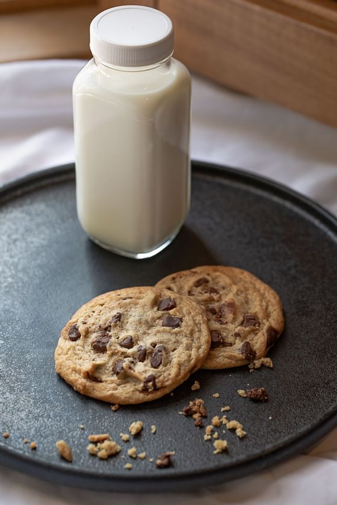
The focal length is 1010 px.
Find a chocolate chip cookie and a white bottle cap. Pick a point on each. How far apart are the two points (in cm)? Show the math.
Chocolate chip cookie: at (133, 344), depth ≈ 51.8 cm
White bottle cap: at (131, 36), depth ≈ 52.3 cm
Gap across the image ≈ 15.9 cm
Depth gap = 52.3 − 51.8 = 0.5 cm
Distance = √(gap across the image² + depth gap²) = √(15.9² + 0.5²) = 15.9 cm
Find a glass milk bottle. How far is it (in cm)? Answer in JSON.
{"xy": [133, 133], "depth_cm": 53.8}
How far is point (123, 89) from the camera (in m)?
0.53
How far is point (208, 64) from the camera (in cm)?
72.4
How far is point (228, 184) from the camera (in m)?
0.65
